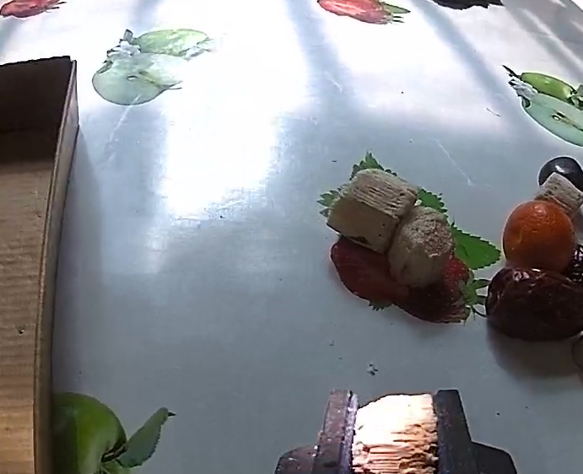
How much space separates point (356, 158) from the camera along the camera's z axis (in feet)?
0.81

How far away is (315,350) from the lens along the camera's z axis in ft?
0.58

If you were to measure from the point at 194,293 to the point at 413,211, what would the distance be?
88 millimetres

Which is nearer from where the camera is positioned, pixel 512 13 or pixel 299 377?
pixel 299 377

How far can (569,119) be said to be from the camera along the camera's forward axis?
0.30m

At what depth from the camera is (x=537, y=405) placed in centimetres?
16.5

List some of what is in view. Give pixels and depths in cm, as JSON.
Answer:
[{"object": "tan block", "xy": [396, 455], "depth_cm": 9.6}]

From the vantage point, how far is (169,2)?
0.36m

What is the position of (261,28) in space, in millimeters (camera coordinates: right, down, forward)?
(-25, -141, 334)

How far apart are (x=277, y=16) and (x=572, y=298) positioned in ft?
0.91

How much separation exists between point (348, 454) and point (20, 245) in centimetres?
16.5

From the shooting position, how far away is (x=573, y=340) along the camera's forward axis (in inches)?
7.30

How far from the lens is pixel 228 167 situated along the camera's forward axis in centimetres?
23.6

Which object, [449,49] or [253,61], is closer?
[253,61]

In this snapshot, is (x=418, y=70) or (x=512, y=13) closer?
(x=418, y=70)

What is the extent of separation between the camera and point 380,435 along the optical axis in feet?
0.33

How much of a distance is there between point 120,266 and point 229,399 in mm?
70

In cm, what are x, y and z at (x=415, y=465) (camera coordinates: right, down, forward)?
(2.3, 4.5, 9.4)
